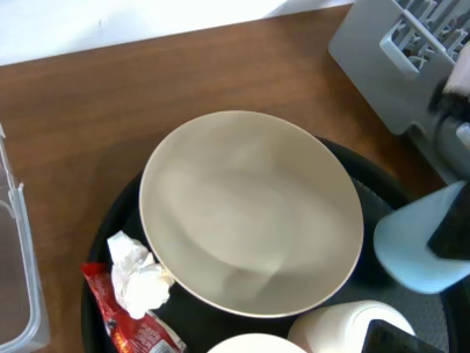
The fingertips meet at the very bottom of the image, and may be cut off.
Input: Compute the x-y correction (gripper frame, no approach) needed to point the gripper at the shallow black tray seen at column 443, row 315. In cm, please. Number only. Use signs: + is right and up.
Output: [25.2, -17.8]
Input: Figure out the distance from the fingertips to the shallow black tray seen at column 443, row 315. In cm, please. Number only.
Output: 37.3
